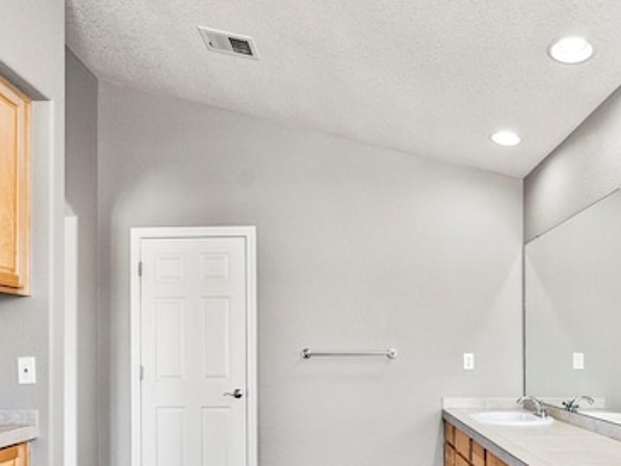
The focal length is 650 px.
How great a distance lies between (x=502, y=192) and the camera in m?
4.44

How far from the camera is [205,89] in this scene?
4.27 meters

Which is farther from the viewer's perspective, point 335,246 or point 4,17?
point 335,246

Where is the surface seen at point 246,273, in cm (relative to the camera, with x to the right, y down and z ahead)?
(-43, 28, 439)

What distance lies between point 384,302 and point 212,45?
1.94m

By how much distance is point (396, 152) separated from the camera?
4.49 m

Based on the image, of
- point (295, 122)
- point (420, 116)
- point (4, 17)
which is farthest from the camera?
point (295, 122)

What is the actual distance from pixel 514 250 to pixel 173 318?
2.34 metres

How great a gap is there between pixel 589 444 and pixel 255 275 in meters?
2.38

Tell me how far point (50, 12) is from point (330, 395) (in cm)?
272

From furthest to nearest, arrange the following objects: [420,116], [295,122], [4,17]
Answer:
[295,122] > [420,116] > [4,17]

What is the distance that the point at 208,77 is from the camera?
4045 millimetres

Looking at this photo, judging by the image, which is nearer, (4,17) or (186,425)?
(4,17)

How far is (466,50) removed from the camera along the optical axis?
2860 millimetres

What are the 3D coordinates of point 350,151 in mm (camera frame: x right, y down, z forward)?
(275, -547, 4505)

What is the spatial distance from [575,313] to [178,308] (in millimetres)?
2500

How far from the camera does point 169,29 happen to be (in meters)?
3.50

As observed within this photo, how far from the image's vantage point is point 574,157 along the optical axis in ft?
11.3

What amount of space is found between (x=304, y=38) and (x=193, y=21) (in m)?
0.57

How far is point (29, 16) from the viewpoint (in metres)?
2.88

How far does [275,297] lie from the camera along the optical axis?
4.38 meters

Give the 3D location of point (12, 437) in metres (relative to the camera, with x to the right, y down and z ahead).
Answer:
(-1.21, 0.84, 2.62)
